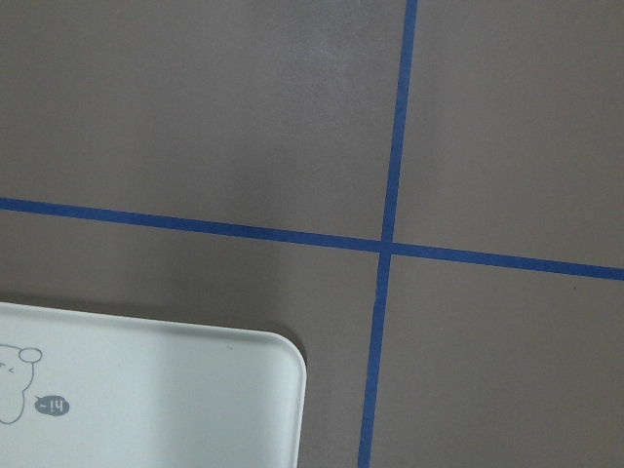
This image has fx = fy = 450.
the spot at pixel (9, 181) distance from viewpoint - 38.3 centimetres.
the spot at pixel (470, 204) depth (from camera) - 38.8 centimetres.
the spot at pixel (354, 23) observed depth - 39.7 centimetres.
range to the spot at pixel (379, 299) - 38.1 centimetres.
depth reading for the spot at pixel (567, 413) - 37.7 centimetres.
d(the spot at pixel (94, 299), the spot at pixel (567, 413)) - 41.0 centimetres.
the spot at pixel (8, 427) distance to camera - 36.6 centimetres.
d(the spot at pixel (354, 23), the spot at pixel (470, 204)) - 18.9 centimetres.
